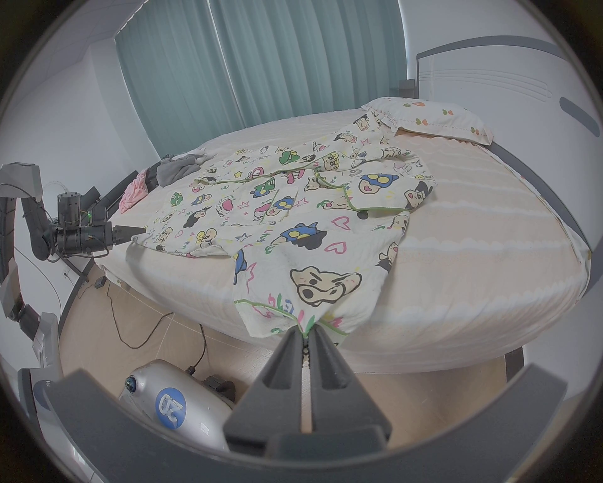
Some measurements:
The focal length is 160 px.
Q1. the spot at (x=198, y=336) vs the spot at (x=432, y=278), which is further away
A1. For the spot at (x=198, y=336) versus the spot at (x=432, y=278), the deeper object is the spot at (x=198, y=336).

Q2. Which lies at a shorter distance from the camera: the spot at (x=313, y=256) or the spot at (x=226, y=341)?
A2. Looking at the spot at (x=313, y=256) and the spot at (x=226, y=341), the camera sits closer to the spot at (x=313, y=256).

Q3. The spot at (x=398, y=230): more than 9.4 centimetres from the lens or not?
A3. yes

